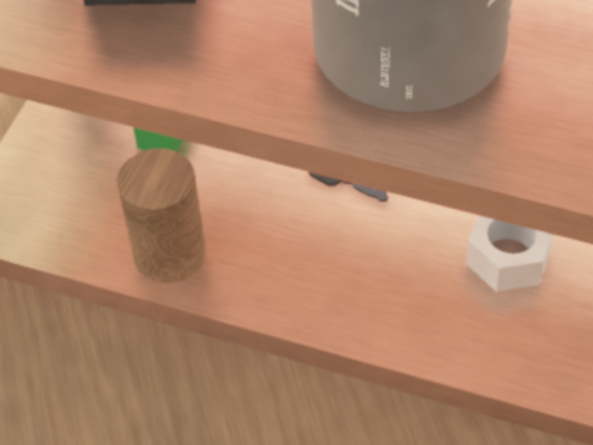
1. Camera distance of the cylinder at pixel (162, 214)? (Unit: centimetres) Tell me briefly.
About 66.6 cm.
2. In terms of depth, which comes first from the camera: the surface at (342, 128) or the surface at (183, 174)? Tell me briefly.
The surface at (342, 128), it seems.
3. If you stretched a string from the cylinder at pixel (162, 214) straight to the nut at pixel (508, 264), how long would it be? (Unit: centimetres) Tell me briefly.
Somewhere around 17.0 cm.
4. Give me the depth of the nut at pixel (508, 264). (Unit: centimetres) Answer in a sentence.
The nut at pixel (508, 264) sits about 68.4 cm away.
5. The surface at (262, 292) closer than 32 cm to the lens? Return a boolean.
false
6. How far away from the viewer does the surface at (403, 274) sit? (Unit: centimetres) Tell me briefly.
Roughly 70.8 cm from the viewpoint.
